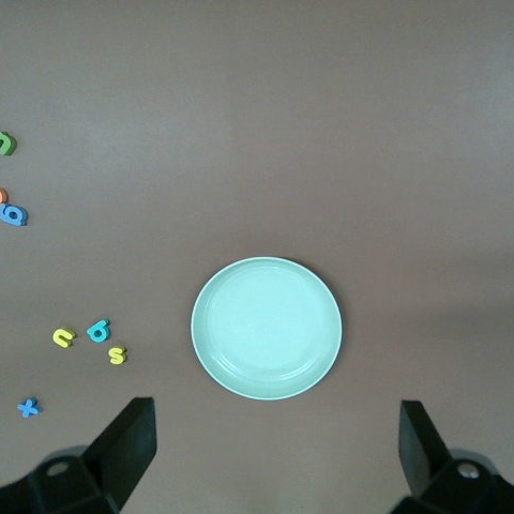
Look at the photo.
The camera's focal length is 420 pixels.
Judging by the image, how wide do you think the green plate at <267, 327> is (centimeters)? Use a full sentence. The span of the green plate at <267, 327> from edge to edge is 20.0 centimetres.
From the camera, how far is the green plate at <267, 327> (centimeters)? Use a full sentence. The green plate at <267, 327> lies at roughly 56.6 centimetres from the camera.
